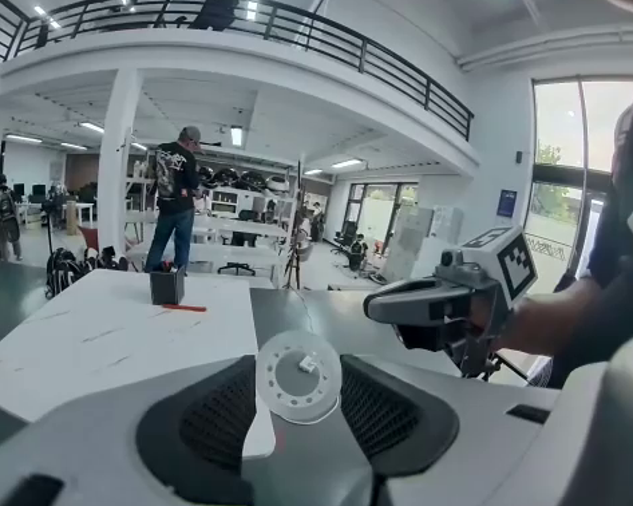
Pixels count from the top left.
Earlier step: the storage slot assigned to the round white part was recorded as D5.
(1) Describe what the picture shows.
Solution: A gripper with black textured fingers is at a round white object over a table in a bright two-level workspace, with people in the background and another device with a black-and-white marker on the right.
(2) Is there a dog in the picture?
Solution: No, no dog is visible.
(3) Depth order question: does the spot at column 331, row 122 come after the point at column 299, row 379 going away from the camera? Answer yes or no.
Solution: Yes.
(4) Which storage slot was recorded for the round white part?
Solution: D5
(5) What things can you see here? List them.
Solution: Gripper, white ring-shaped object, tables, dark pen holder, people, railing, windows
